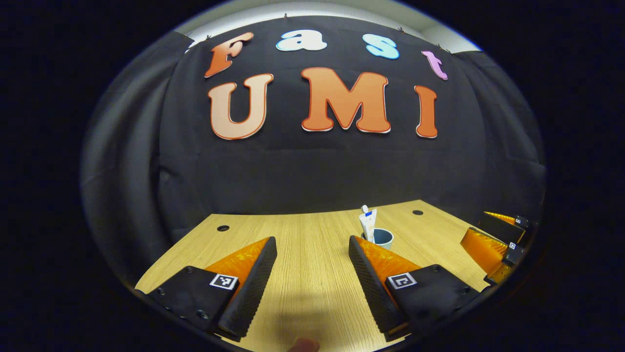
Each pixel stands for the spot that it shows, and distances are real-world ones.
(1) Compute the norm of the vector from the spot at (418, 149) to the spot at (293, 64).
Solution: 55.3 centimetres
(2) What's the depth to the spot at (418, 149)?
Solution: 47.9 centimetres
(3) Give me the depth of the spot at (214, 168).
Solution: 45.2 centimetres
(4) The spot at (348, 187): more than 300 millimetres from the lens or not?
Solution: yes
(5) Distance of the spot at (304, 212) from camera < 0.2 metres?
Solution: no
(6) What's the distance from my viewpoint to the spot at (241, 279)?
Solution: 7.4 centimetres
